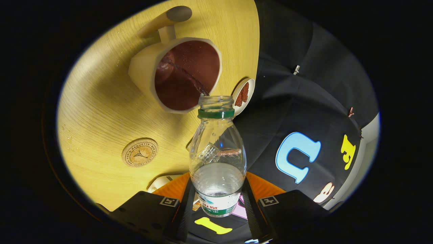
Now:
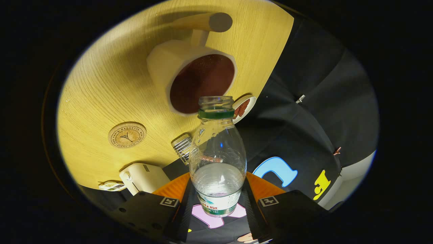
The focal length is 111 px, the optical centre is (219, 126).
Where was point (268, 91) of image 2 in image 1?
[263, 71]
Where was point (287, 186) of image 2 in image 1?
[314, 161]
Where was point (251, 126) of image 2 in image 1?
[261, 107]
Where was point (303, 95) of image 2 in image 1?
[297, 66]
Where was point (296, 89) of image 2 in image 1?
[288, 62]
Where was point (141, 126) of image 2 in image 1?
[150, 140]
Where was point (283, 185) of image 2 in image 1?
[310, 160]
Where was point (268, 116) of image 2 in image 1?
[272, 95]
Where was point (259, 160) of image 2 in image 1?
[278, 140]
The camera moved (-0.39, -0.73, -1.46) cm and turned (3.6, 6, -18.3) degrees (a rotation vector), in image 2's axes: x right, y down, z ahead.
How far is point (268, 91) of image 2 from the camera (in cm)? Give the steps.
Same point in image 1: (263, 71)
Lens distortion: too large to triangulate
Estimated depth: about 85.8 cm
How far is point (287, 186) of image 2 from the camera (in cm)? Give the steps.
Same point in image 1: (314, 161)
Lens distortion: too large to triangulate
Estimated depth: about 54.6 cm
